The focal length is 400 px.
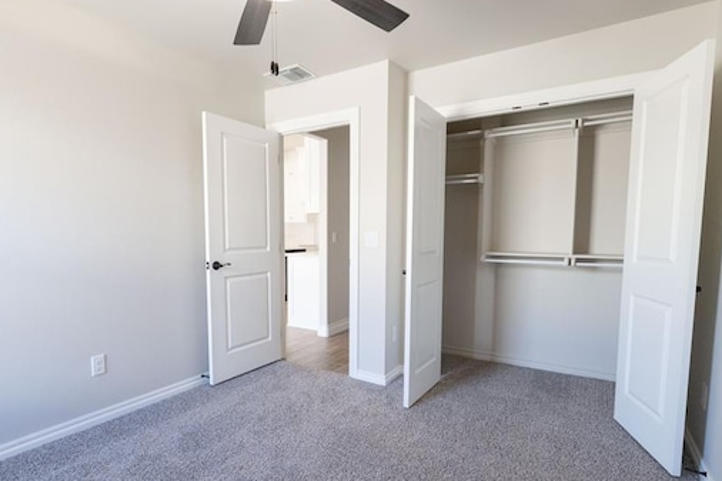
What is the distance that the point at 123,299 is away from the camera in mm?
2466

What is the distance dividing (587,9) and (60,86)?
118 inches

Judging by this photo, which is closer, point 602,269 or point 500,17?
point 500,17

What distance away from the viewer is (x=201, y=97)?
2992mm

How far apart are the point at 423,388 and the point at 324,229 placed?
2183 millimetres

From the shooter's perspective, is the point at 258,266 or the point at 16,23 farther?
the point at 258,266

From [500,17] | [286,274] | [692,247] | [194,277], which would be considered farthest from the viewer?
[286,274]

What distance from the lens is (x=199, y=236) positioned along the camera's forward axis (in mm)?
2975

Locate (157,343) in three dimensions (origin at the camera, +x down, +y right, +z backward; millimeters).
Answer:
(722, -1424, -2679)

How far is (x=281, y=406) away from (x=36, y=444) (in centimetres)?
138

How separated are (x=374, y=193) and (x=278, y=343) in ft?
5.24

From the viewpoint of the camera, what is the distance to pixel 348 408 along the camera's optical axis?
2.62 meters

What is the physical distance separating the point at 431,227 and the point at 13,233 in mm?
2477

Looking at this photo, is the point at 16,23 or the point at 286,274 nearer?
the point at 16,23

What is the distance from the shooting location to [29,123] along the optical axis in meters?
2.06

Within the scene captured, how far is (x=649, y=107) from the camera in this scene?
231 centimetres

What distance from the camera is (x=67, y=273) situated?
2186 mm

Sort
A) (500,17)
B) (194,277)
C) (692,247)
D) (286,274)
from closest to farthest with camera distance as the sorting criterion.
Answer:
1. (692,247)
2. (500,17)
3. (194,277)
4. (286,274)

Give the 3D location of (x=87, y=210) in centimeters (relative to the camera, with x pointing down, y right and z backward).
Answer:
(-17, -162, -229)

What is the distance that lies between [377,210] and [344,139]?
1.89 m

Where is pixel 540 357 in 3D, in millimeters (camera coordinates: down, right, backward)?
(1026, 1545, -3502)

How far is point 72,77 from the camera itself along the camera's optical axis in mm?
2246

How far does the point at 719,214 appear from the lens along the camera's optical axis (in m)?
1.99
